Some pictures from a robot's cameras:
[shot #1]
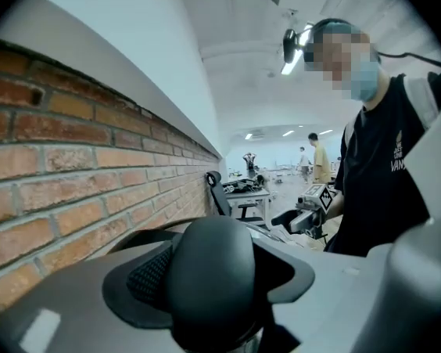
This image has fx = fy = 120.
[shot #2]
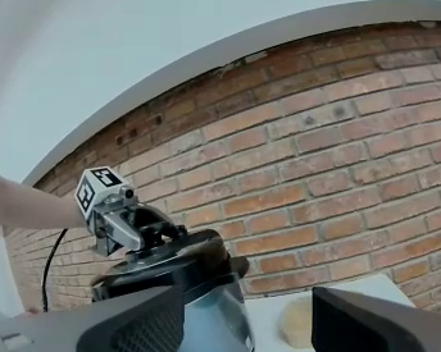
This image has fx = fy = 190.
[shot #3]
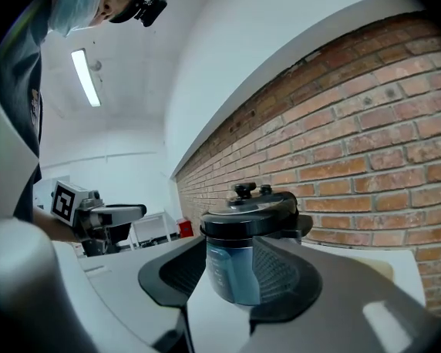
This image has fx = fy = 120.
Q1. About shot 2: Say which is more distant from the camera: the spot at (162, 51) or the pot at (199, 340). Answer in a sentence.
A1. Comparing the pot at (199, 340) and the spot at (162, 51), the more distant object is the spot at (162, 51).

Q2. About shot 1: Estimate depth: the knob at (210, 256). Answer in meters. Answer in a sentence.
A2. The camera is separated from the knob at (210, 256) by 0.079 metres.

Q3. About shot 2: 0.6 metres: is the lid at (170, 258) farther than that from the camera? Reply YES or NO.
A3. NO

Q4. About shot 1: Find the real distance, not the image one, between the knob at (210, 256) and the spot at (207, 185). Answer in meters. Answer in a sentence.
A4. The vector from the knob at (210, 256) to the spot at (207, 185) has a length of 1.297 metres.

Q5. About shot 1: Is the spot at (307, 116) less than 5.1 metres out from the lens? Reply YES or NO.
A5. YES

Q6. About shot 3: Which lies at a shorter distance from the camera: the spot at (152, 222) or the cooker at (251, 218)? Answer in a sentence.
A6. Between the cooker at (251, 218) and the spot at (152, 222), the nearer to the camera turns out to be the cooker at (251, 218).

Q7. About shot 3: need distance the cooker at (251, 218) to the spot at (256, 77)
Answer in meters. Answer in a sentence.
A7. In the real scene, the cooker at (251, 218) and the spot at (256, 77) are separated by 0.503 metres, point to point.

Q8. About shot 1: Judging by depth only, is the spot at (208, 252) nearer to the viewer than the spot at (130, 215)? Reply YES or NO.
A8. YES

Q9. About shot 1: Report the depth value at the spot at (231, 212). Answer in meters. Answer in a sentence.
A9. The spot at (231, 212) is at a depth of 1.556 metres.

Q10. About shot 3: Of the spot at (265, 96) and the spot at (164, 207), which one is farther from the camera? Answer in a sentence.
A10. Looking at the spot at (164, 207) and the spot at (265, 96), the one further back is the spot at (164, 207).

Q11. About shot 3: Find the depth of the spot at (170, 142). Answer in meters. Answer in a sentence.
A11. The spot at (170, 142) appears at a camera distance of 1.912 metres.

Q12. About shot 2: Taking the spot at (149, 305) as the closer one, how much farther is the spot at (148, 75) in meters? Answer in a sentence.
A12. Compared with the spot at (149, 305), the spot at (148, 75) is farther from the lens by 0.439 metres.

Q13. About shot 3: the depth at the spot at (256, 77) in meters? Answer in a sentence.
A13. The spot at (256, 77) sits 0.367 metres from the camera.

